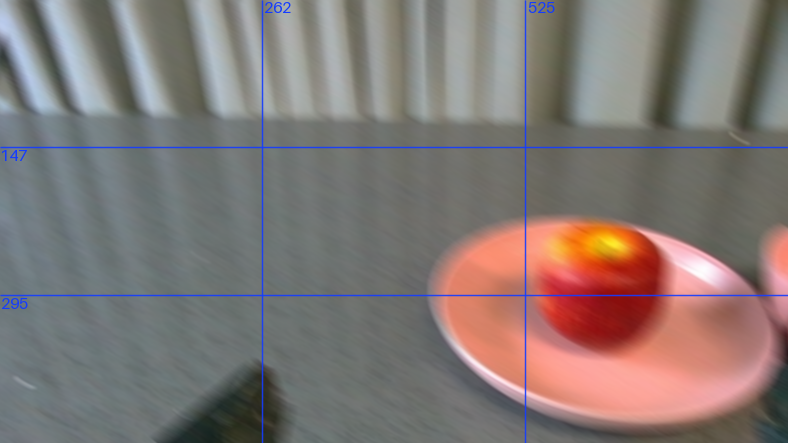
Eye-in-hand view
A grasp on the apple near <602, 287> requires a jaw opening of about 6.7cm.
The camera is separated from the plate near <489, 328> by 35.0cm.
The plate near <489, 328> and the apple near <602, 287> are 7.9cm apart.
